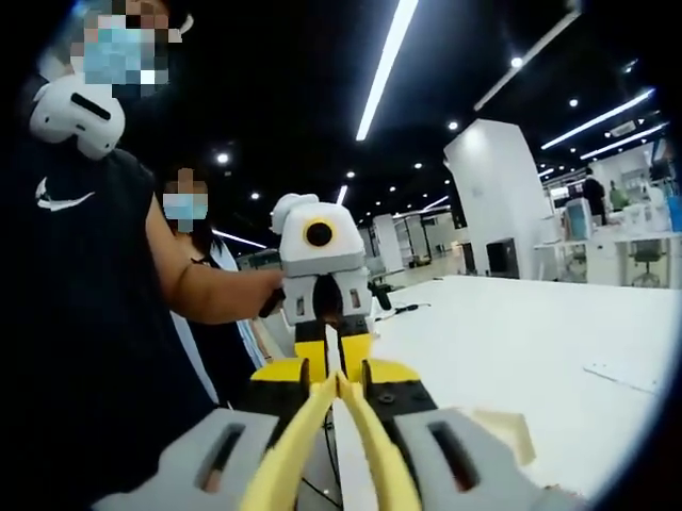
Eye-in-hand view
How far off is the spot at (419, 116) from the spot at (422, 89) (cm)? 53.2
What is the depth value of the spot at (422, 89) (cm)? 185.9
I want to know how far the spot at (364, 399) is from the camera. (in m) 0.074
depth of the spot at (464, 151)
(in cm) 266.4
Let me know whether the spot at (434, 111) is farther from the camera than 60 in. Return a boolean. true
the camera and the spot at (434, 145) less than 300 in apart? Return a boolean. true
